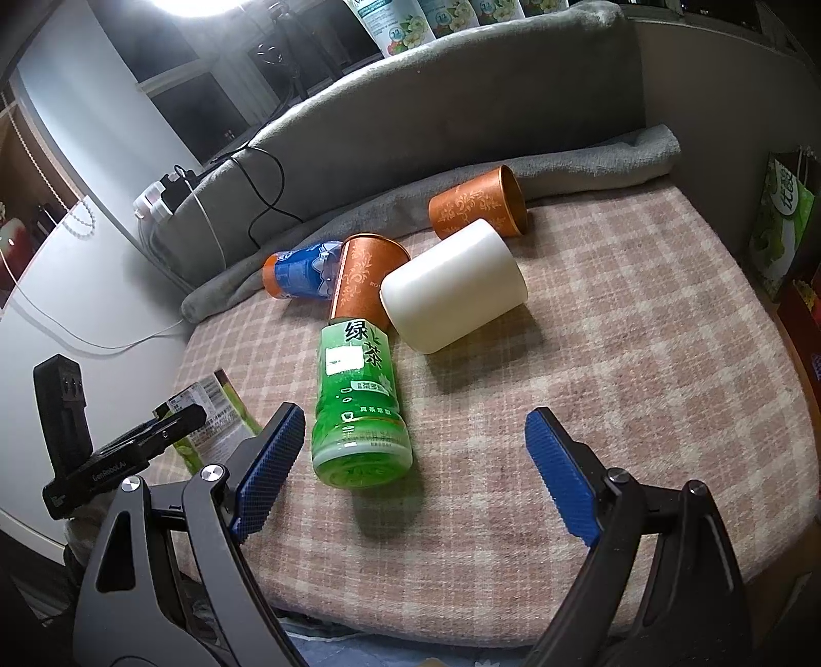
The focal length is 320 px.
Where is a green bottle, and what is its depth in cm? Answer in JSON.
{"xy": [360, 443], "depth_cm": 16.8}
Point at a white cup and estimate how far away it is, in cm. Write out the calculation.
Location: (466, 281)
Endpoints: (393, 323), (512, 254)
Apparent size = sqrt((512 - 393)^2 + (323 - 254)^2) = 138 px
Physical size ≈ 9.5 cm
Distance = focal length * physical size / apparent size = 320 * 9.5 / 138 = 22.0 cm
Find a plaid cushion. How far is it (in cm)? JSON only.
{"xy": [642, 334], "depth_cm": 18.6}
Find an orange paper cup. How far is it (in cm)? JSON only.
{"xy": [494, 197], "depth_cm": 25.4}
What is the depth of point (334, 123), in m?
0.304
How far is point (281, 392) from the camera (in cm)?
31.6
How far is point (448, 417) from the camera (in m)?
0.221
